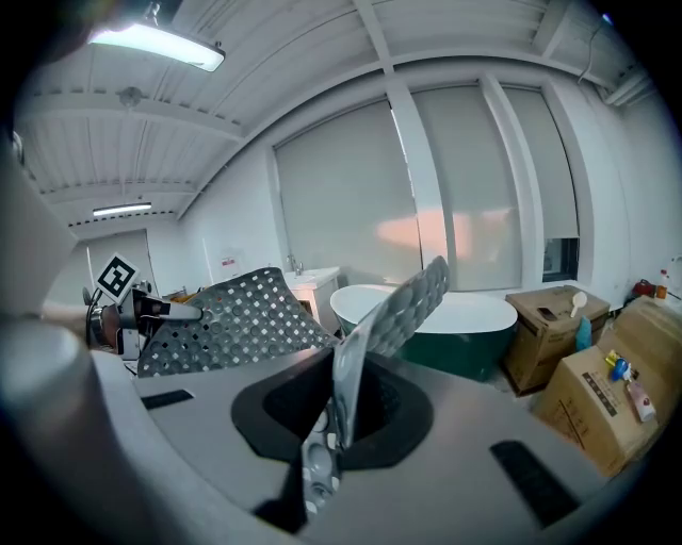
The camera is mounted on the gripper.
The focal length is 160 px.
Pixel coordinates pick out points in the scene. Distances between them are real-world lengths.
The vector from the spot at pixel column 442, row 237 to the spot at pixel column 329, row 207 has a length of 1.17 meters.
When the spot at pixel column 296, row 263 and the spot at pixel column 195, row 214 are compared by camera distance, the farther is the spot at pixel column 195, row 214.
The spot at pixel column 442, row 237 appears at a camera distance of 1.20 meters.
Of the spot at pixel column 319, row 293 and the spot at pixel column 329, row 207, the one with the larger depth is the spot at pixel column 329, row 207.
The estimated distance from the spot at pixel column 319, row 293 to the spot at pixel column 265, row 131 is 2.27 meters.
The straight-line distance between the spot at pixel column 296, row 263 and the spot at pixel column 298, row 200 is 0.79 meters.
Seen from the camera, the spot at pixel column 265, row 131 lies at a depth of 1.66 meters.
